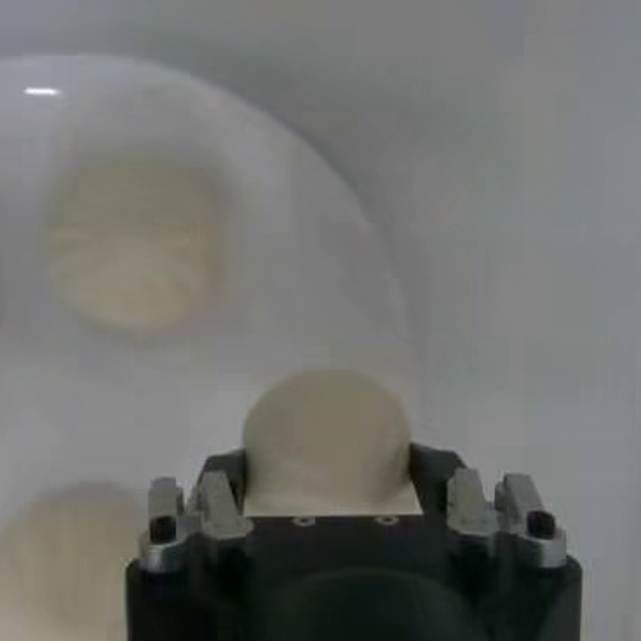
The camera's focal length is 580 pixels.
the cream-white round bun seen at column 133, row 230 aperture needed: 8 centimeters
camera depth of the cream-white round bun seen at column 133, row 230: 26 centimeters
